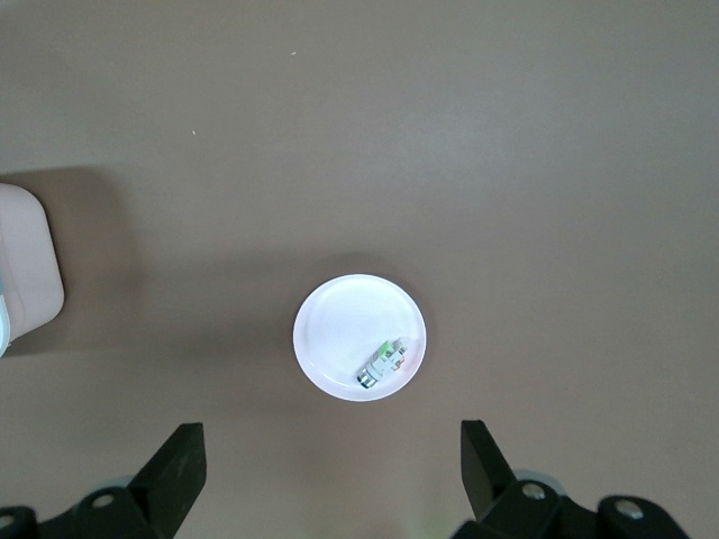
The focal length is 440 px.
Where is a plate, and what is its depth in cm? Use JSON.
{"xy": [355, 313], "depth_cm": 61.1}
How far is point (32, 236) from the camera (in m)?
0.55
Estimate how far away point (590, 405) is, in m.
0.63
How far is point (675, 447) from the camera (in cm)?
63.8
